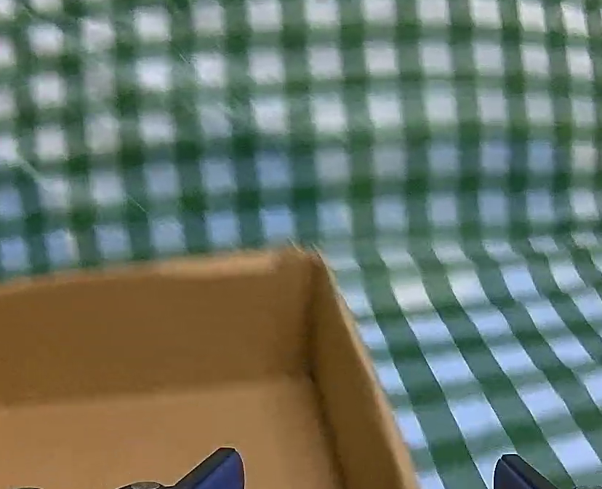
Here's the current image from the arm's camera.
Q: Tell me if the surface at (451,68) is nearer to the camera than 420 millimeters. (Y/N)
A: N
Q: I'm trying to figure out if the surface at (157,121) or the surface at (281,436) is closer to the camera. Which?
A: surface at (281,436)
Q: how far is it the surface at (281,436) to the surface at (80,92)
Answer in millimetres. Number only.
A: 416
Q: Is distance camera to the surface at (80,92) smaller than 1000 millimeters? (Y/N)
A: Y
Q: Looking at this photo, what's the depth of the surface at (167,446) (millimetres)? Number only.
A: 337
